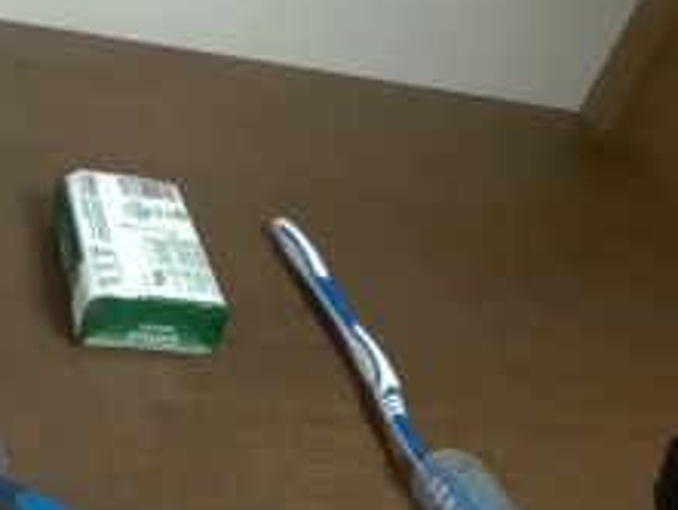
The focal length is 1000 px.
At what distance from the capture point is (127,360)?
38.2cm

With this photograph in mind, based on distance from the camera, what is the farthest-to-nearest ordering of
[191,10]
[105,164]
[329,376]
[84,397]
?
1. [191,10]
2. [105,164]
3. [329,376]
4. [84,397]

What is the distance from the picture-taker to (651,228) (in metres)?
0.680

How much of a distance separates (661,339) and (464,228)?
11.1cm

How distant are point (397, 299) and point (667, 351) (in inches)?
5.82

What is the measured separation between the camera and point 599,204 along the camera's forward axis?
684mm

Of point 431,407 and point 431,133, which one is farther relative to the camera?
point 431,133

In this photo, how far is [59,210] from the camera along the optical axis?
1.368ft

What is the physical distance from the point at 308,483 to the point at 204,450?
0.039 m

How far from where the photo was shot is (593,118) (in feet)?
2.693

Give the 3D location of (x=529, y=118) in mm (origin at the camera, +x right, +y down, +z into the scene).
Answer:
(137, -103, 775)

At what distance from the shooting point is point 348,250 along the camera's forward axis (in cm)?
51.5

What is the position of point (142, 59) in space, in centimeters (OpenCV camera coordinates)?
(-12.4, -12.3, 61.7)

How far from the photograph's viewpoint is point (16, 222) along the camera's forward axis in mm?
427

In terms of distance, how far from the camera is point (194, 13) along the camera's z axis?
646 mm

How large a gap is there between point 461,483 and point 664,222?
374 millimetres

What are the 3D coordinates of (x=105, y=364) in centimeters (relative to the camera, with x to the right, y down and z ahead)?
(-8.8, 4.2, 37.6)

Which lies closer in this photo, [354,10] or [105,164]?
[105,164]

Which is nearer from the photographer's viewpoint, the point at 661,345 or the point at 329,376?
the point at 329,376

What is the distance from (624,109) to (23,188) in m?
0.519

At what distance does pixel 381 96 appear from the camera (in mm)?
708

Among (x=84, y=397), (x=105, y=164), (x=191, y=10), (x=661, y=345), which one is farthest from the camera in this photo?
(x=191, y=10)

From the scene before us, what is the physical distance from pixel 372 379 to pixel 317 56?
1.121 feet
